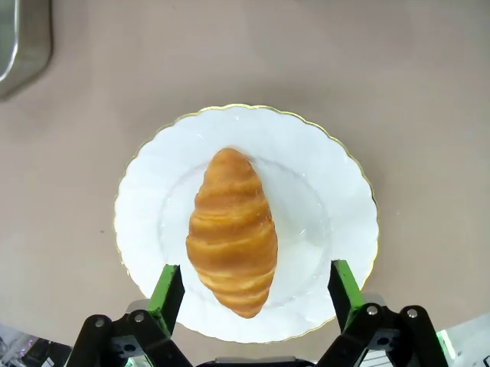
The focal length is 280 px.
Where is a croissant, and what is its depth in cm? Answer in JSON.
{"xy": [232, 238], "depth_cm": 18.4}
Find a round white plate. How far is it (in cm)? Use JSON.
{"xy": [317, 189], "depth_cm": 20.2}
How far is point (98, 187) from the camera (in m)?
0.230
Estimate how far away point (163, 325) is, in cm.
10.0
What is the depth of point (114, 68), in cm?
19.6
